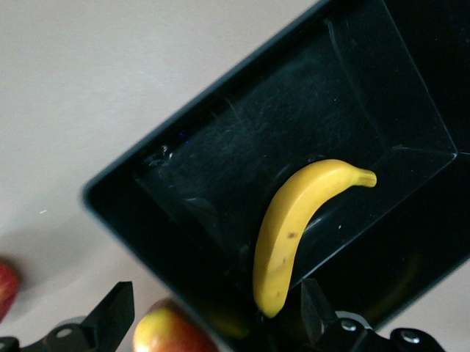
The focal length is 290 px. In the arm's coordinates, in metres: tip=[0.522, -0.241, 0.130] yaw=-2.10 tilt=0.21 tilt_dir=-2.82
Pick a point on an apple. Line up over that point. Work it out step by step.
Apple: pixel (165, 330)
Going straight down, the gripper lands at: (206, 210)
Gap right in the picture ≈ -0.046 m
Gap up in the picture ≈ -0.107 m
Picture right, in the arm's axes = (cos(yaw), sin(yaw)) = (cos(-2.10), sin(-2.10)) = (-0.505, -0.863)
Picture up, in the arm's axes = (-sin(yaw), cos(yaw)) = (0.863, -0.505)
Move = gap right · picture right + gap up · picture up = -0.046 · (-0.505, -0.863) + (-0.107) · (0.863, -0.505) = (-0.069, 0.094) m
Target = tip + move = (0.522, -0.241) + (-0.069, 0.094) = (0.453, -0.147) m
Length of the move = √((-0.069)² + 0.094²) = 0.117 m
Lined up before moving (within 0.02 m)? 0.117 ≥ 0.02, so no
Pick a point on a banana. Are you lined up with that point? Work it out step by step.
Banana: pixel (324, 179)
Going straight down, the gripper lands at: (206, 210)
Gap right in the picture ≈ 0.112 m
Gap up in the picture ≈ 0.034 m
Picture right, in the arm's axes = (cos(yaw), sin(yaw)) = (cos(-2.10), sin(-2.10)) = (-0.505, -0.863)
Picture up, in the arm's axes = (-sin(yaw), cos(yaw)) = (0.863, -0.505)
Move = gap right · picture right + gap up · picture up = 0.112 · (-0.505, -0.863) + 0.034 · (0.863, -0.505) = (-0.027, -0.114) m
Target = tip + move = (0.522, -0.241) + (-0.027, -0.114) = (0.495, -0.355) m
Length of the move = √((-0.027)² + (-0.114)²) = 0.117 m
Lined up (within 0.02 m)? 0.117 ≥ 0.02, so no
